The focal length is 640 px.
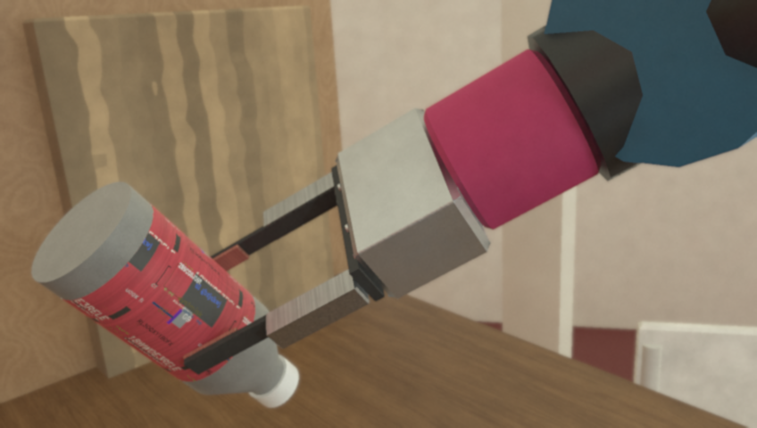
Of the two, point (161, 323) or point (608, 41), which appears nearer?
point (608, 41)

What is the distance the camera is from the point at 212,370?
342 mm

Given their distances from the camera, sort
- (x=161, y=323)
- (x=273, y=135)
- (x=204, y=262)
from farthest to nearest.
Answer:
(x=273, y=135) → (x=204, y=262) → (x=161, y=323)

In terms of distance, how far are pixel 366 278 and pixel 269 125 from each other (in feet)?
2.297

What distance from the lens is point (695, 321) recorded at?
264.3 centimetres

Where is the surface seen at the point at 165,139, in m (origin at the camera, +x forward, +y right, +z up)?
(0.859, -0.284, 0.100)

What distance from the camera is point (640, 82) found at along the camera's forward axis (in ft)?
0.875

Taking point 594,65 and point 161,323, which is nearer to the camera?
point 594,65

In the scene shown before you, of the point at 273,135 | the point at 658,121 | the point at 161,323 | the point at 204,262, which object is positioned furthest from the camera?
the point at 273,135

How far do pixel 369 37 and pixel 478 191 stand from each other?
241.9cm

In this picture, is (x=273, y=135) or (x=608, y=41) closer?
(x=608, y=41)

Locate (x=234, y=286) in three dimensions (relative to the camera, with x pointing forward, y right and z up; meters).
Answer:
(0.352, -0.079, -0.040)

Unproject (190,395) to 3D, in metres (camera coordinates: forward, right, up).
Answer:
(0.814, -0.238, -0.230)

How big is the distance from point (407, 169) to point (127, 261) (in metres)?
0.138

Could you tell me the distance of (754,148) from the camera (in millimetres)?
2395

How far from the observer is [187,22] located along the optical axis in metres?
0.850

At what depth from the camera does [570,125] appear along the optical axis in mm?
279

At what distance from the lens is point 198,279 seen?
0.326 meters

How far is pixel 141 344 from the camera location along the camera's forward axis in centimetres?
32.4

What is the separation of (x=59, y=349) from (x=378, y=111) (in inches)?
77.63

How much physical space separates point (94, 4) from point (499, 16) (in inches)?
75.16

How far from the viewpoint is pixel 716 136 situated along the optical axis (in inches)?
9.93

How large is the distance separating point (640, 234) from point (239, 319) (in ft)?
8.241
